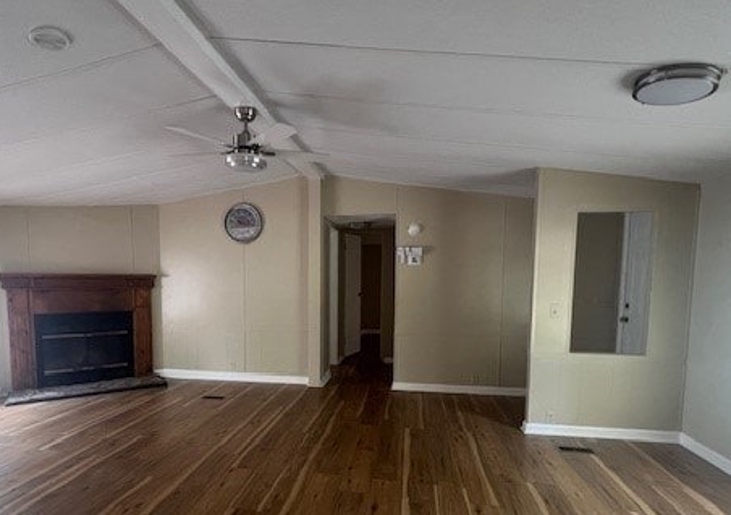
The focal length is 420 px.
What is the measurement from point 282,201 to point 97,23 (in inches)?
142

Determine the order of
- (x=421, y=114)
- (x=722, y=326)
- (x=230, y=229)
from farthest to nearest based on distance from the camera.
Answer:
(x=230, y=229) → (x=722, y=326) → (x=421, y=114)

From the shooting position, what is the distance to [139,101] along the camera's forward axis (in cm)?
262

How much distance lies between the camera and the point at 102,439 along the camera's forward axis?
3336mm

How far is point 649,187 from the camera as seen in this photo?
154 inches

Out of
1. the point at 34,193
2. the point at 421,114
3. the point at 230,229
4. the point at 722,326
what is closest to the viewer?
the point at 421,114

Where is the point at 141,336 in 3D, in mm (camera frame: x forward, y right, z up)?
(5234, -2995, -1049)

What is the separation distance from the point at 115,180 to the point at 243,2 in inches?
131

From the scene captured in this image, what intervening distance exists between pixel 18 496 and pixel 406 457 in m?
2.72

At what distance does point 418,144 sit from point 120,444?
11.6 ft

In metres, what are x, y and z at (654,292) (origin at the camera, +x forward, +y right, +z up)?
(3.90, 2.52, -0.33)

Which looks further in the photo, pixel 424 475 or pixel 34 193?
pixel 34 193

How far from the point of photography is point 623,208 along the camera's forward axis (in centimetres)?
392

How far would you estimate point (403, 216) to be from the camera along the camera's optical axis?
5184 mm

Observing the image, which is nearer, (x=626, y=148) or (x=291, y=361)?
(x=626, y=148)

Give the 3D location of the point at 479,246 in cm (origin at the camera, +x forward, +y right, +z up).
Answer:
(509, 132, 10)

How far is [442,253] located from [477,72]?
311cm

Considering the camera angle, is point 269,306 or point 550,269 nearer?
point 550,269

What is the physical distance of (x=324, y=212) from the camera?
17.5 ft

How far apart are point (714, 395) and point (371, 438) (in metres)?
2.75

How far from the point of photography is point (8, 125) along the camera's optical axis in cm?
261

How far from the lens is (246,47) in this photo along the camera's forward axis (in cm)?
209

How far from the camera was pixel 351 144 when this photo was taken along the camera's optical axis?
12.2 ft
